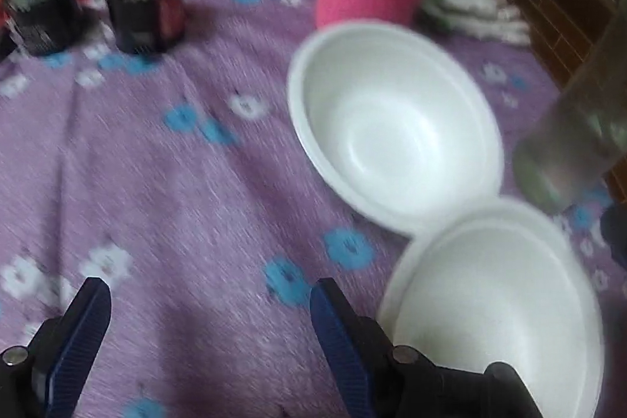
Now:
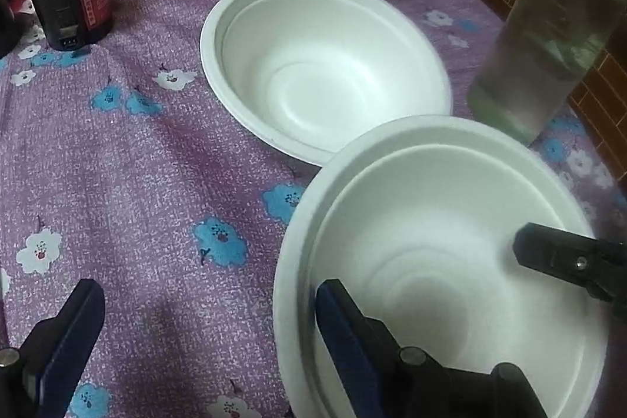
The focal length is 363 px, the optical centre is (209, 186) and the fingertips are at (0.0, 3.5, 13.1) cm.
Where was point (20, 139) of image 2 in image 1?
[88, 146]
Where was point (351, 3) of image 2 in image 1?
[424, 57]
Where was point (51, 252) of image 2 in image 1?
[117, 269]
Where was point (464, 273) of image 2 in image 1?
[489, 326]
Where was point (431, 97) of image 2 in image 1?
[485, 163]
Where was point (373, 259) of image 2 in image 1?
[418, 311]
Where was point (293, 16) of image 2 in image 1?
[370, 63]
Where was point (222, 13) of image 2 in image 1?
[309, 55]
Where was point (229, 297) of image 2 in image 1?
[290, 333]
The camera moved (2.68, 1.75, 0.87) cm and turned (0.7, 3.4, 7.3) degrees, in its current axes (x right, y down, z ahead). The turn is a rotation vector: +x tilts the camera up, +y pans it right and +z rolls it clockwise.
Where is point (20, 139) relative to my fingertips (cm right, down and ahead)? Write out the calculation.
In image 1: (88, 146)
Lens distortion: too large to triangulate
Estimated depth ≈ 20.2 cm
Right of the camera ≈ -11.7 cm
Down from the camera ≈ -2.9 cm
From the fingertips = (right, down, depth) - fingertips = (-11.7, -2.9, 20.2) - (0.0, 3.5, 13.1) = (-11.7, -6.4, 7.1) cm
Between the fingers? no
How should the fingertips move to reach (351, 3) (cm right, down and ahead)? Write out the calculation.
In image 1: (424, 57)
Lens distortion: large, but it has little effect on this depth
Corrected for the turn = (424, 57) rotated by (-0.7, -3.4, -7.3) degrees = (378, 42)
Shift in y = 42 - 3 = 39 px
Pixels from centre = 42 - 186 = -144 px
Depth = (focal length · move down - pixels from centre · move ahead) / shift = (363 · 1.75 - (-144) · 0.87) / 39 = (635.25 - (-125.28)) / 39 = 760.53 / 39 = 19.5 cm
Right of the camera ≈ 8.9 cm
Down from the camera ≈ -11.5 cm
From the fingertips = (right, down, depth) - fingertips = (8.9, -11.5, 19.5) - (0.0, 3.5, 13.1) = (8.9, -15.0, 6.4) cm
Between the fingers? no
